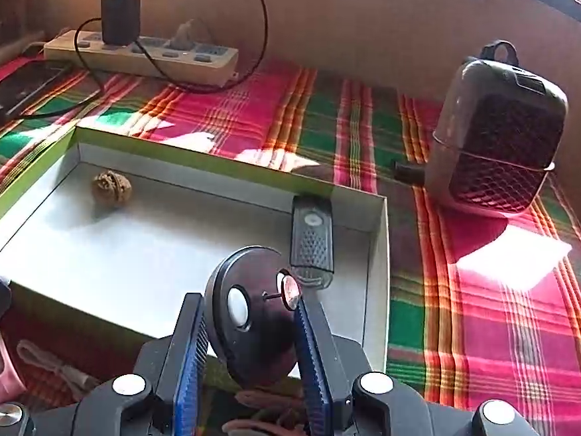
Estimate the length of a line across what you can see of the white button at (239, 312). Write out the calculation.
Real size ≈ 1.1 cm
Opposite edges: (234, 287), (242, 327)
Size in the image = √((242 − 234)² + (327 − 287)²) = 41 px
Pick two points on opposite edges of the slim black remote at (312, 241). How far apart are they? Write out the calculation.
Real size ≈ 2.6 cm
Opposite edges: (291, 241), (332, 241)
Size in the image = 332 − 291 = 41 px
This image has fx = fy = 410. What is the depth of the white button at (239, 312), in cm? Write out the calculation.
Depth = focal length × real size ÷ size in the image = 410 × 1.1 ÷ 41 = 11.0 cm
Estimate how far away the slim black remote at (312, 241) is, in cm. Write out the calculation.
Depth = focal length × real size ÷ size in the image = 410 × 2.6 ÷ 41 = 26.0 cm
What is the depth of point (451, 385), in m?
0.199
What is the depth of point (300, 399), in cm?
17.5
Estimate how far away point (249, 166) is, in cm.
28.0
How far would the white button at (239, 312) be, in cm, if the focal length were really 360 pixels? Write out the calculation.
Depth = focal length × real size ÷ size in the image = 360 × 1.1 ÷ 41 = 9.7 cm
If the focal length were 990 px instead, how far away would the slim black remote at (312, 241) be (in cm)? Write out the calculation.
Depth = focal length × real size ÷ size in the image = 990 × 2.6 ÷ 41 = 62.8 cm
